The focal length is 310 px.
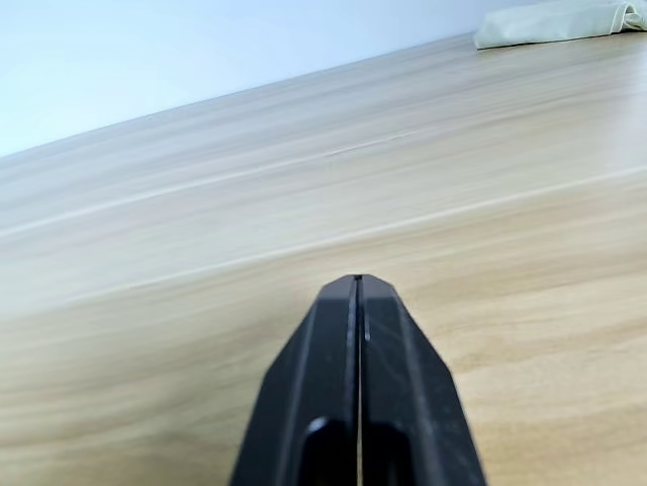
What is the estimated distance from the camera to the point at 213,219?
205 mm

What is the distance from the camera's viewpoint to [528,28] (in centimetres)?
37.7

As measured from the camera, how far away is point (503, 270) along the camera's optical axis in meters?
0.123

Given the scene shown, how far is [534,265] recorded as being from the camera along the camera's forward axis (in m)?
0.123

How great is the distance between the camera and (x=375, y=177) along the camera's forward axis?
0.205m

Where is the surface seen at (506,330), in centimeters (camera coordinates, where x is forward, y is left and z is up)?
(10.4, -6.1, -2.4)

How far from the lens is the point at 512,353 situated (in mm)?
98

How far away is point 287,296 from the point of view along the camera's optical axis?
13.5 centimetres

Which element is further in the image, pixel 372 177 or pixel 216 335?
pixel 372 177

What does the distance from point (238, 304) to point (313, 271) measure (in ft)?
0.122

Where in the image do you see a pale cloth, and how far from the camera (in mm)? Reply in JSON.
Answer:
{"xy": [555, 23], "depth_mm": 367}

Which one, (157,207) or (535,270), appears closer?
(535,270)

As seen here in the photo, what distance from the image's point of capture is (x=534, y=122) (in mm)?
216

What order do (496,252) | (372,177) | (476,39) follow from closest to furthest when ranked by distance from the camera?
(496,252) → (372,177) → (476,39)

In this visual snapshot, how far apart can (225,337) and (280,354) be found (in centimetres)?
6.4

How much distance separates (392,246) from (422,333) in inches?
3.07

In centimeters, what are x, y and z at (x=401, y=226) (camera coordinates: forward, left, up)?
(15.8, -3.8, 1.7)

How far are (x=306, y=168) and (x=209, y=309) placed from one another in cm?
14.1
